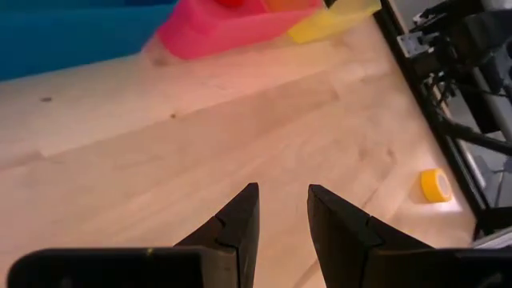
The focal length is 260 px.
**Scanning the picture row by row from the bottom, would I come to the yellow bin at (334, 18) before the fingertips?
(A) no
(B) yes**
(A)

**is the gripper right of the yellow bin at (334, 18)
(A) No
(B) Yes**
(A)

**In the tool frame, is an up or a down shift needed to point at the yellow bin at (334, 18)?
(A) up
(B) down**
(A)

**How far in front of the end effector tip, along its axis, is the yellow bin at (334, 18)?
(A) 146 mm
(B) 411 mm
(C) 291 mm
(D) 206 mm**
(C)

